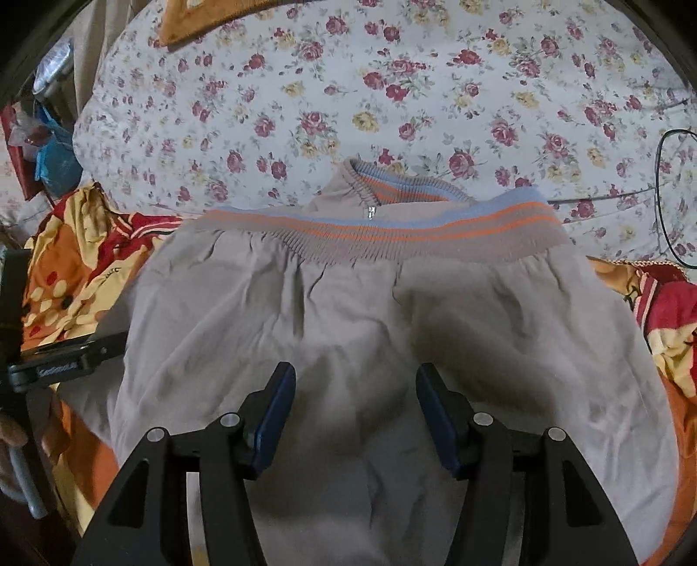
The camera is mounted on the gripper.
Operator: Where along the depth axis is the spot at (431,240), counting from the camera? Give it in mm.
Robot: 182 mm
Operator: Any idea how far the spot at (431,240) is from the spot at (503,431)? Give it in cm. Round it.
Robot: 14 cm
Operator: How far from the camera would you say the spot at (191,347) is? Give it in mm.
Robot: 132 mm
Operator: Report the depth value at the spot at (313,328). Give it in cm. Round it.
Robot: 15 cm
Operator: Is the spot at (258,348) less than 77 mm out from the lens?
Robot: no
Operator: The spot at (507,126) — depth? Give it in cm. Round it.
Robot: 19 cm
